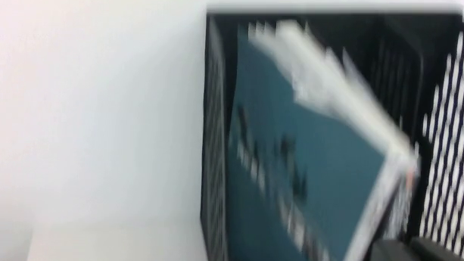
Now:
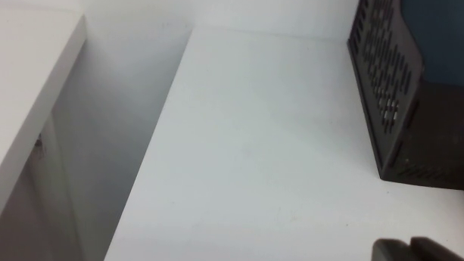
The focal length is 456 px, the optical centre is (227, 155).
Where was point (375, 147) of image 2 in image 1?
out of view
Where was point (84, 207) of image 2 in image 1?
out of view
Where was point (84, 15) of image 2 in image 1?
out of view
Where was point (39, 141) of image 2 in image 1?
out of view
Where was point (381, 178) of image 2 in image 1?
out of view
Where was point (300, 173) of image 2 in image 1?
out of view
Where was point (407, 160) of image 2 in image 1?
out of view
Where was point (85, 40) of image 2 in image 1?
out of view
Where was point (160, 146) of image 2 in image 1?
out of view
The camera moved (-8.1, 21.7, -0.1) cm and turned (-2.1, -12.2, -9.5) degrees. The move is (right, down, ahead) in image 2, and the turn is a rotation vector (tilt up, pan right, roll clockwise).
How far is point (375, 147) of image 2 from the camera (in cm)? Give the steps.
Match in image 1: out of view, so can't triangulate
Depth by eye ≈ 40.8 cm
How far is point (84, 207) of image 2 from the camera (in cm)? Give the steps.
Match in image 1: out of view, so can't triangulate
Depth by eye ≈ 79.6 cm
